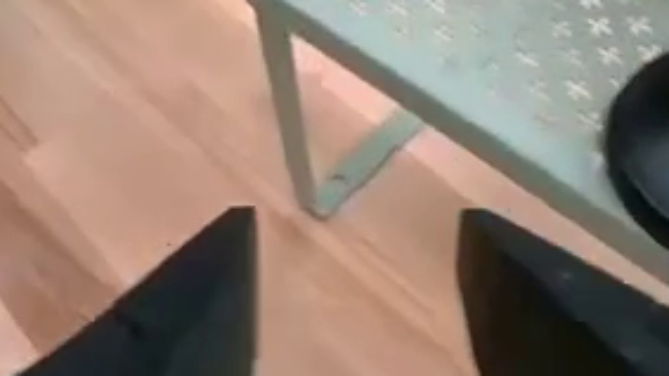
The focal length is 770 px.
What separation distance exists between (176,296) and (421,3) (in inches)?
6.78

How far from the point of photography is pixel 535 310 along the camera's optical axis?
8.2 centimetres

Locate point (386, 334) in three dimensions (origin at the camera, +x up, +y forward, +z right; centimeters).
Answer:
(-5.9, 32.0, 2.1)

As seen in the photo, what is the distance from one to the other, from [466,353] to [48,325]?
17.4 cm

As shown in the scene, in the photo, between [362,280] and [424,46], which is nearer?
[424,46]

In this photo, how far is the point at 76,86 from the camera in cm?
40.1

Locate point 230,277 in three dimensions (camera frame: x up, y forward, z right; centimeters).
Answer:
(-0.9, 8.3, -1.1)

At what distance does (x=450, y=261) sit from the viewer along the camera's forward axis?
0.34m

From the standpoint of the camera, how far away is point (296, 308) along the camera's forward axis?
328mm

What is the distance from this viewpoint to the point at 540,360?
82 millimetres

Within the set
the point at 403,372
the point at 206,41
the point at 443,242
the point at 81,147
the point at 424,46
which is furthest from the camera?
the point at 206,41

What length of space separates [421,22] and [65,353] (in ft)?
0.58

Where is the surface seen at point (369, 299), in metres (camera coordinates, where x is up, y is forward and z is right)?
(-0.046, 0.329, 0.015)

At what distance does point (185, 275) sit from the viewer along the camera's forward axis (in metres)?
0.08

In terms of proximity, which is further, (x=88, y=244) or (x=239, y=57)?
(x=239, y=57)

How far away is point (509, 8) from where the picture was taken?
228 mm

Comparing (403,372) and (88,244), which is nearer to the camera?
(403,372)

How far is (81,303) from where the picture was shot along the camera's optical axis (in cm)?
33.3

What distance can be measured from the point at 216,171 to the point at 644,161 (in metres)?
0.22

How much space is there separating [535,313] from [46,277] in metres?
0.30

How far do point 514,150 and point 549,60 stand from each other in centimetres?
3.4

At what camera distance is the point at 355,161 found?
365mm

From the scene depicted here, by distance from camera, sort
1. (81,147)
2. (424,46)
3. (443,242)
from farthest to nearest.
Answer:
(81,147) → (443,242) → (424,46)
